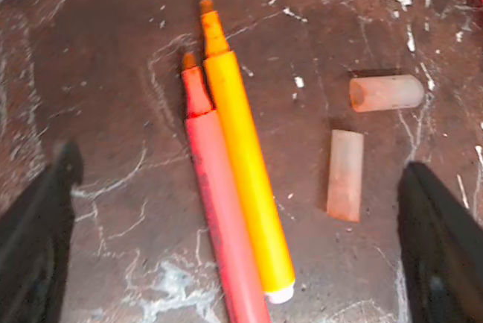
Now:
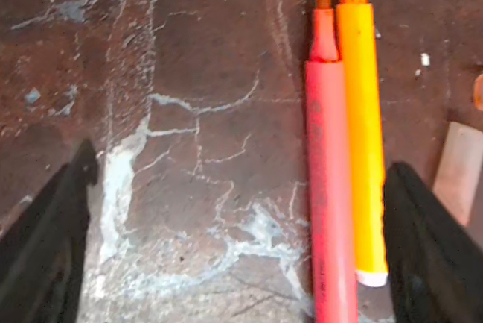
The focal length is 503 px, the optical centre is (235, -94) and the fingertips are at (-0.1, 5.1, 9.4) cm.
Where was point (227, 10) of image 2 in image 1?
[104, 96]
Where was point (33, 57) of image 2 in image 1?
out of view
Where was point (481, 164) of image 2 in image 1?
[362, 160]
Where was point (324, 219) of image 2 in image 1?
[223, 256]
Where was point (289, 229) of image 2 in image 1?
[199, 275]
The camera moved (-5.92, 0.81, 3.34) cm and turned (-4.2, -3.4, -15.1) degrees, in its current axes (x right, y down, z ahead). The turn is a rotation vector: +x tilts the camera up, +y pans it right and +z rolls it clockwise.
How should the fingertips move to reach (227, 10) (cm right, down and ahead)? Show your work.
Same point in image 1: (104, 96)
Lens distortion: small
With the camera's turn undone = (104, 96) rotated by (4.2, 3.4, 15.1) degrees = (99, 18)
Disparity in x = 99 - 227 = -128 px
Pixels from centre = 99 - 235 = -136 px
Depth = (focal length · move right - pixels from centre · move ahead) / disparity = (503 · (-5.92) - (-136) · 3.34) / (-128) = (-2977.76 - (-454.24)) / (-128) = -2523.52 / (-128) = 19.7 cm
Right of the camera ≈ -0.3 cm
Down from the camera ≈ 3.8 cm
From the fingertips = (right, down, depth) - fingertips = (-0.3, 3.8, 19.7) - (-0.1, 5.1, 9.4) = (-0.2, -1.3, 10.3) cm
If I closed now, would that point be between the fingertips? no
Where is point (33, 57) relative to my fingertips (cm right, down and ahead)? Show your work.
Same point in image 1: out of view, so can't triangulate
Estimated depth ≈ 17.5 cm
Right of the camera ≈ -7.0 cm
Down from the camera ≈ 4.9 cm
From the fingertips = (right, down, depth) - fingertips = (-7.0, 4.9, 17.5) - (-0.1, 5.1, 9.4) = (-6.9, -0.2, 8.1) cm
If I closed now, would that point be between the fingertips? no
